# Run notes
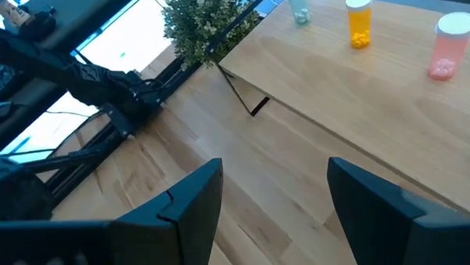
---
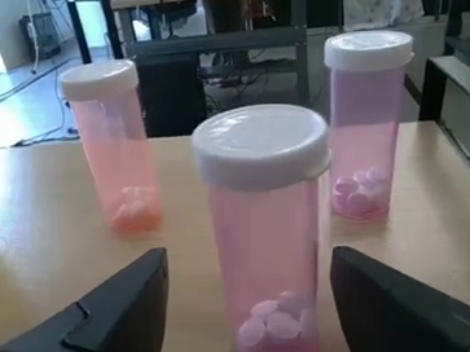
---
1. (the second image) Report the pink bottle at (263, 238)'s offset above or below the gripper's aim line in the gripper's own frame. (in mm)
18 mm up
